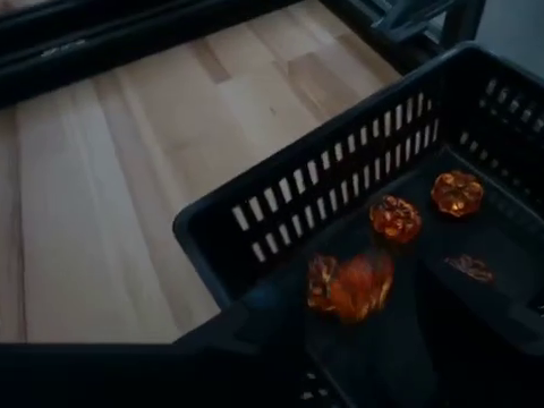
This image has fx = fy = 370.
**How far across, left or right, is the black slotted bin @ (298, 194) from the jaws?**
Taken left-right from the claw, the black slotted bin @ (298, 194) is located 0.022 m left.

**How much more must the gripper move forward for its fingers to be level with the black slotted bin @ (298, 194)?**
Looking down the gripper's axis, the fingertips are behind the black slotted bin @ (298, 194) by 0.046 m.

**How far apart are the jaw tips and the orange trinket @ (349, 287)?**
From the end effector fingertips to the orange trinket @ (349, 287) it is 0.036 m.

